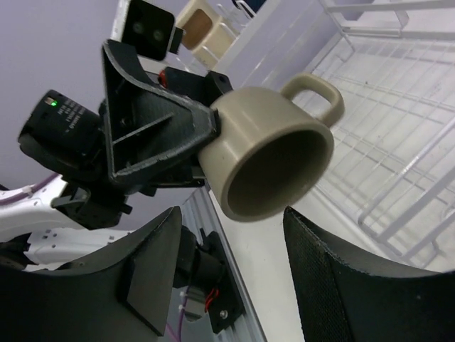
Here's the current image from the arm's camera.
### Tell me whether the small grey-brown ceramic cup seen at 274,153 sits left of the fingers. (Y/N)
N.

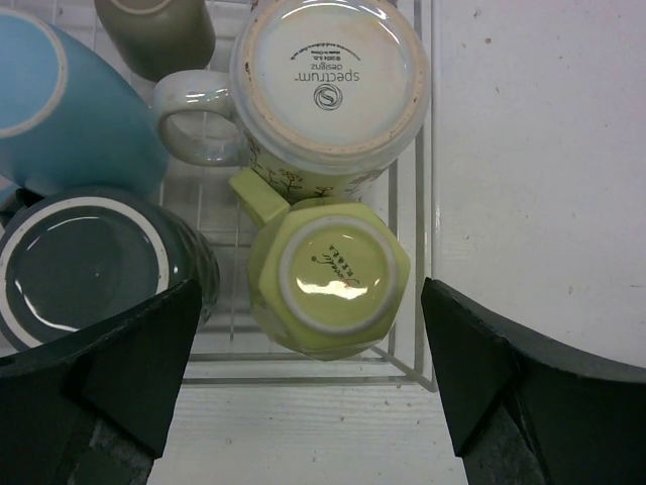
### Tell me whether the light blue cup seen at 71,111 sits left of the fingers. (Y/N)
Y.

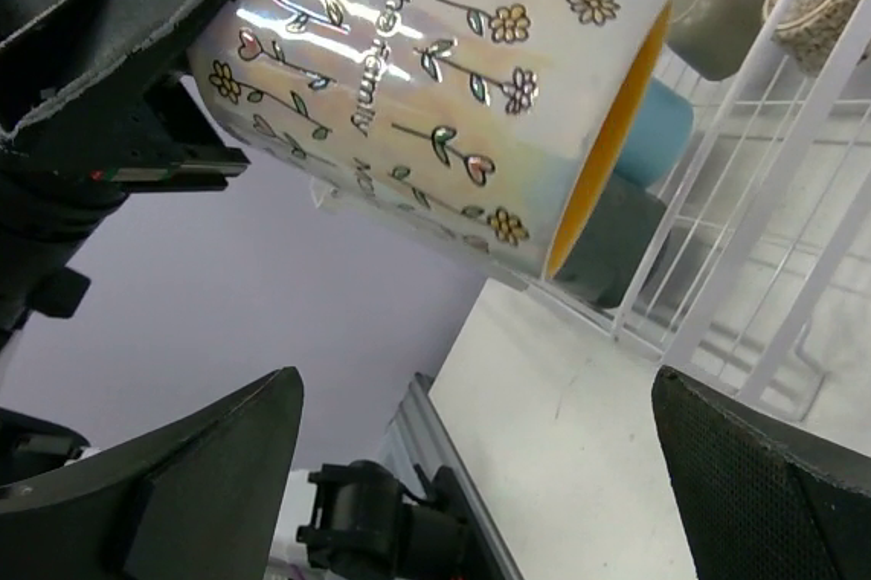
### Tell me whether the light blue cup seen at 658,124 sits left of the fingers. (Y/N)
N.

